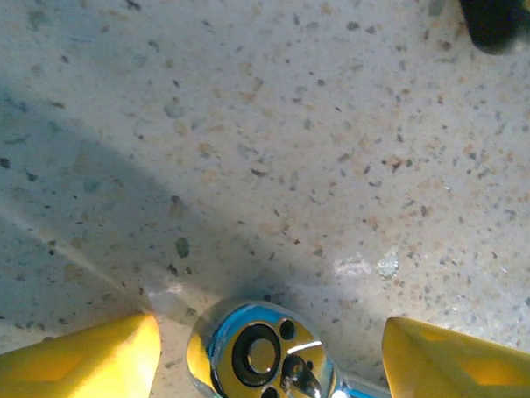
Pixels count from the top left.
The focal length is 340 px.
Input: What's the depth of the single ratchet located at (263,355) in this frame? Tell me briefly.
Output: 8.4 centimetres.
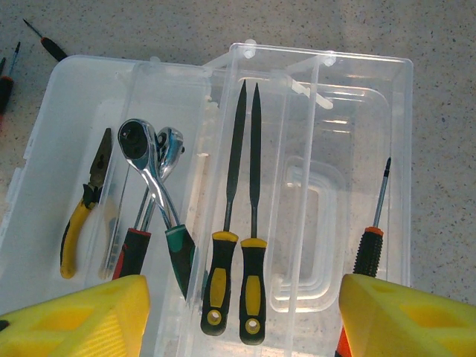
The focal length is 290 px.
Input: What's the depth of the orange-collared screwdriver located at (370,249) in this frame? Tell me briefly.
Output: 17.9 centimetres.
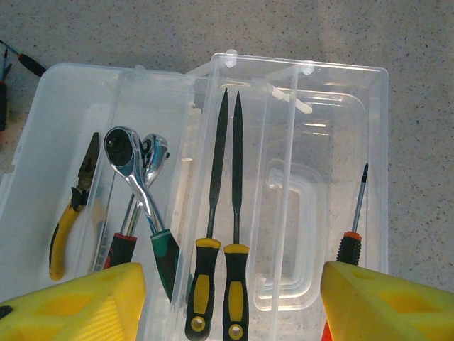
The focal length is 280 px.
Input: What's the depth of the pliers located at (65,223) in this frame? Tell me briefly.
Output: 29.5 centimetres.
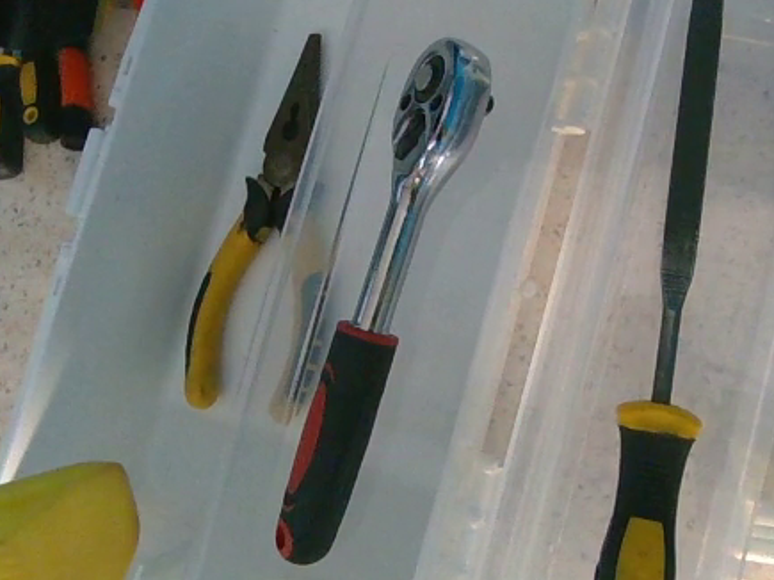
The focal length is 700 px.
Input: What's the depth of the slim file in this frame? Tell me briefly.
Output: 15.4 centimetres.
